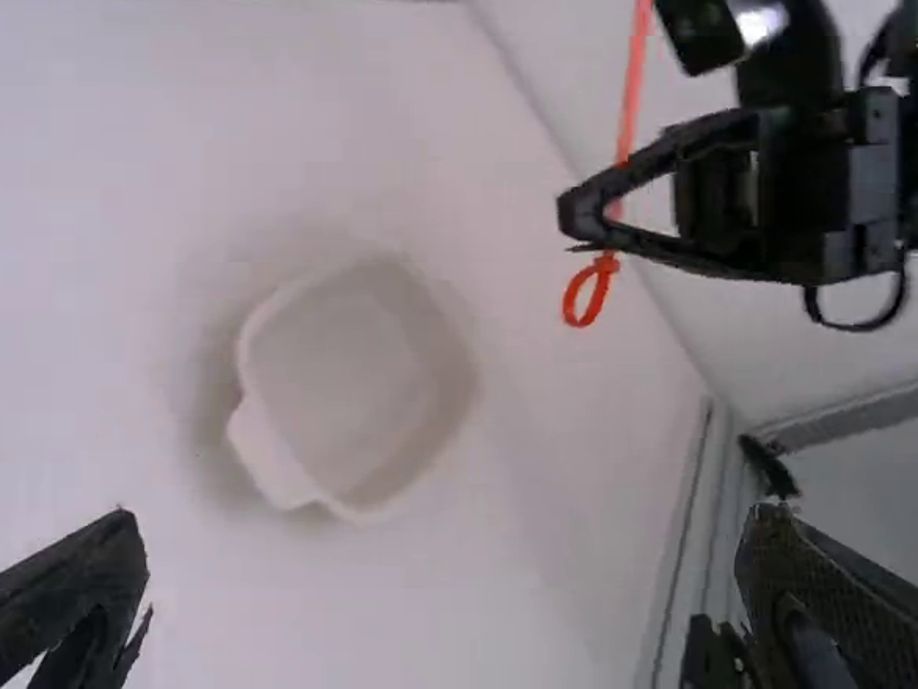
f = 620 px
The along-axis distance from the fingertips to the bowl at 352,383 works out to 29 cm.
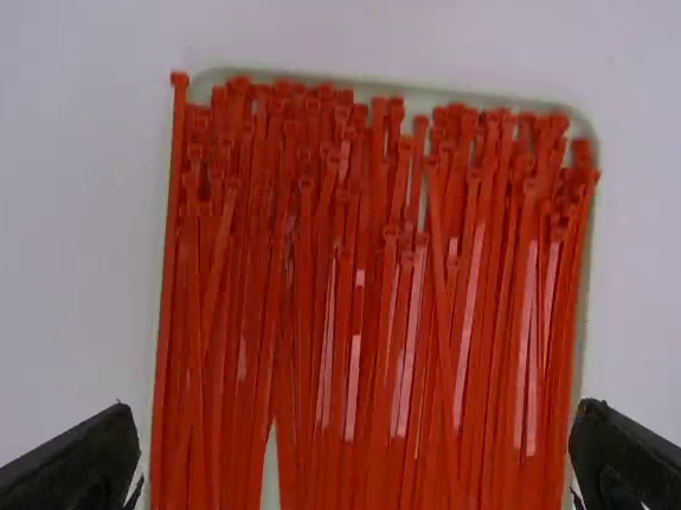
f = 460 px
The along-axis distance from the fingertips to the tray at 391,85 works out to 23 cm.
